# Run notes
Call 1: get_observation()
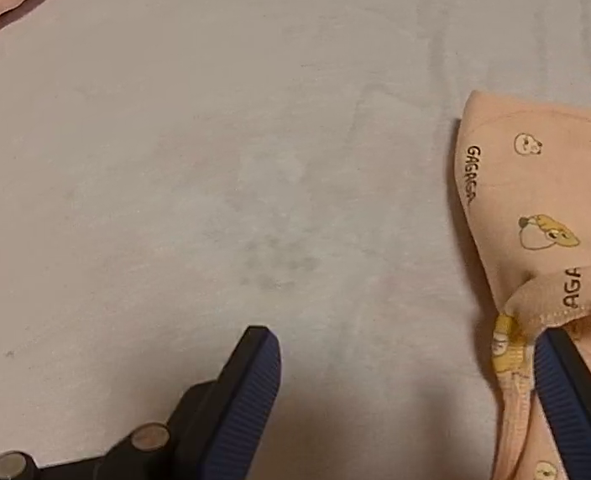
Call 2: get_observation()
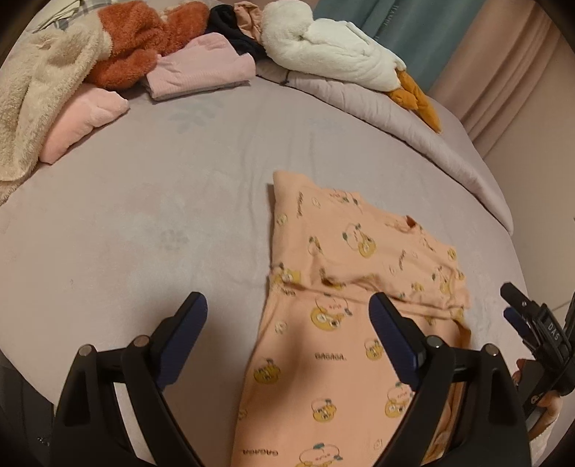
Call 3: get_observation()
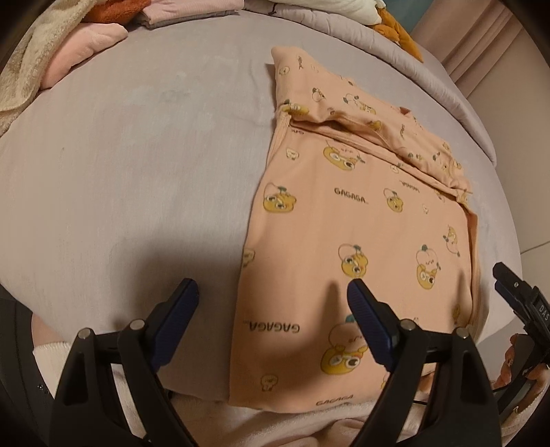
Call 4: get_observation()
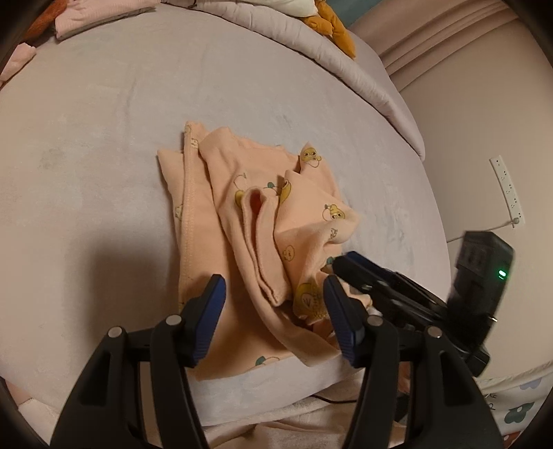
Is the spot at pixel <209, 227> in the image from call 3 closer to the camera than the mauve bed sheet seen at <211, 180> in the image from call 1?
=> yes
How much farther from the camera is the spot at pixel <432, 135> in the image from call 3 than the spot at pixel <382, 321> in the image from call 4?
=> 8.0 in
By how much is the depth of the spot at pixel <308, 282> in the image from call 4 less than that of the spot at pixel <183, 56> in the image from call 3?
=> 2.2 in
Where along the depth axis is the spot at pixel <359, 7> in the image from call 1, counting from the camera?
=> 12.2 in
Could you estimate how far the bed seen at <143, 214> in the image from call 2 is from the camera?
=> 8.3 in
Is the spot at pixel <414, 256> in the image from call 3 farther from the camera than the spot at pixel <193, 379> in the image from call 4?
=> yes
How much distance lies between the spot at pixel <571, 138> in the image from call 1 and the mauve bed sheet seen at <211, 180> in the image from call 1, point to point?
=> 6.6 in
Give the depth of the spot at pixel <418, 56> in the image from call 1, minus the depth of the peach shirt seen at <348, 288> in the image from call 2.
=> 1.9 in
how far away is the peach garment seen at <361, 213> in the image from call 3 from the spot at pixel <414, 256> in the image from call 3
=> 2.7 in
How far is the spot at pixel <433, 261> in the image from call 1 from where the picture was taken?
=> 8.6 in
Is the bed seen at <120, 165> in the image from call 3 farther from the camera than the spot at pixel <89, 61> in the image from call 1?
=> no
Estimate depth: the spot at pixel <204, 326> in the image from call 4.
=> 3.2 in
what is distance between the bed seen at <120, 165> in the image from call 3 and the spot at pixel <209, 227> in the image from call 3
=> 3.5 in
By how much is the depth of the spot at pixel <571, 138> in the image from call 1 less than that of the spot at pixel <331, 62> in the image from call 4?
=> 10.6 in
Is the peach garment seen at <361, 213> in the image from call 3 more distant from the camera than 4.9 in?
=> yes
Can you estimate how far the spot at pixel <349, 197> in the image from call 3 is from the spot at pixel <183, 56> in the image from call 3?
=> 11.2 in
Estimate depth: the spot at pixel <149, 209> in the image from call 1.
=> 9.1 in
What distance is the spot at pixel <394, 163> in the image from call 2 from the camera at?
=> 18.5 in
